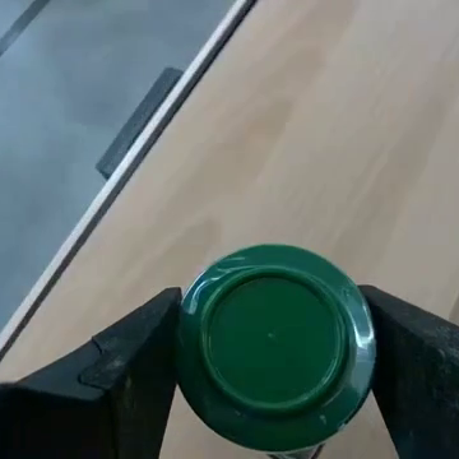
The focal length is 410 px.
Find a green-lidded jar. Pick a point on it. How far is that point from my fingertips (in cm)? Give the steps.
Where the fingertips would meet: at (265, 305), depth ≈ 11.0 cm
Green-lidded jar: at (277, 337), depth ≈ 8.6 cm
Ahead = object depth - fingertip depth = 8.6 - 11.0 = -2.4 cm
Right of the fingertips ≈ 0.0 cm
Down from the fingertips ≈ 0.3 cm
Distance = sqrt(ahead^2 + right^2 + down^2) = sqrt((-2.4)^2 + 0.0^2 + 0.3^2) = 2.4 cm
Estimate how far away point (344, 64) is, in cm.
27.8
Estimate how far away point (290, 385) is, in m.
0.08
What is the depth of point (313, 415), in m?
0.08
